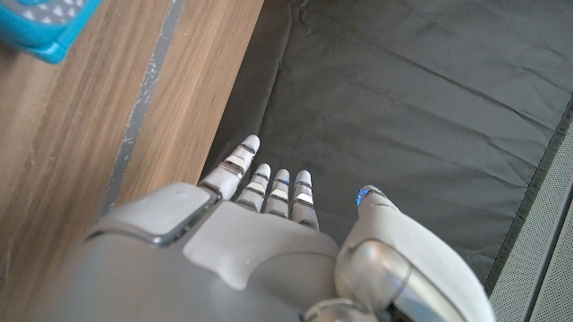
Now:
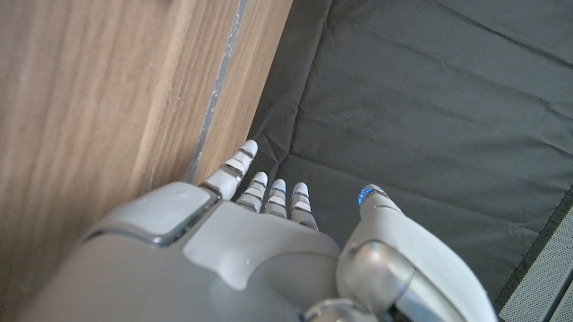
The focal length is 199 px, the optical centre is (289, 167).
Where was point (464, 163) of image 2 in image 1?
[420, 193]
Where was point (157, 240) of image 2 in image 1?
on the gripper
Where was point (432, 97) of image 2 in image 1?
[386, 131]
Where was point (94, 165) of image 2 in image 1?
out of view
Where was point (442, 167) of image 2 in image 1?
[401, 198]
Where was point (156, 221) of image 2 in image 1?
on the gripper
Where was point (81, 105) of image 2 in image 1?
out of view
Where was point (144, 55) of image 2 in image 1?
out of view
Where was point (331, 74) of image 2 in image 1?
[289, 109]
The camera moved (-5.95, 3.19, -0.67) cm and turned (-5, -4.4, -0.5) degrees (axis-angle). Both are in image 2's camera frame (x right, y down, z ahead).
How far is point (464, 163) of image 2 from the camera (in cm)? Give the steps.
In image 1: (420, 193)
Lens distortion: small
Corrected for the turn = (420, 193) rotated by (5, 4.4, 0.5) degrees = (442, 178)
Disparity in x = 442 − 464 = -22 px
Pixels from centre = 442 − 289 = 153 px
Depth = (focal length × move right − pixels from centre × move ahead) / disparity = (199 × (-5.95) − 153 × (-0.67)) / (-22) = (-1184.05 − (-102.51)) / (-22) = -1081.54 / (-22) = 49.2 cm
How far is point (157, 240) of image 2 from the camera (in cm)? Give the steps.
In image 1: it moves with the camera, so can't triangulate
Depth by eye ≈ 5.5 cm
